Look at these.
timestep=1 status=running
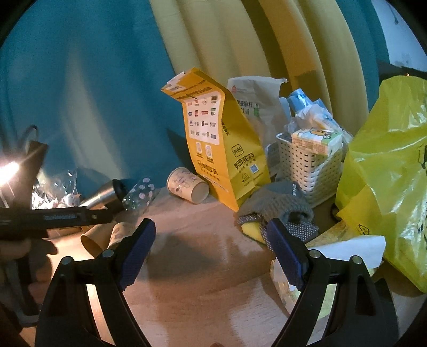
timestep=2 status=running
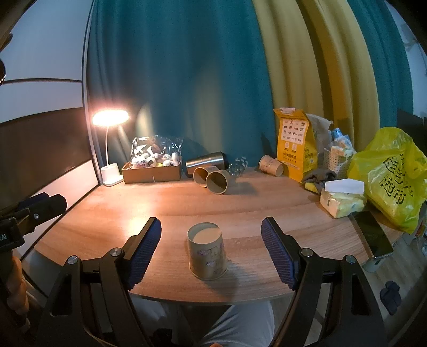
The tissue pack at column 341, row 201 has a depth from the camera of 12.2 inches.
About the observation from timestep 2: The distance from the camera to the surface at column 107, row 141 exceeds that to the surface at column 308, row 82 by 3.6 inches.
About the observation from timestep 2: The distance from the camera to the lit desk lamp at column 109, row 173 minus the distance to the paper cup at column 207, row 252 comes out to 16.6 inches.
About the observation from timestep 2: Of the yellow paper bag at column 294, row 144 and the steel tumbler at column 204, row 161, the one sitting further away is the steel tumbler.
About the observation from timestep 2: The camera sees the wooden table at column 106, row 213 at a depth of 17.0 inches.
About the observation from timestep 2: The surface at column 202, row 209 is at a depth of 17.7 inches.
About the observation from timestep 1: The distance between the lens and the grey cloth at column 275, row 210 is 7.4 inches.
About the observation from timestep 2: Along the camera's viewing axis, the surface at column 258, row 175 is 25.0 inches out.
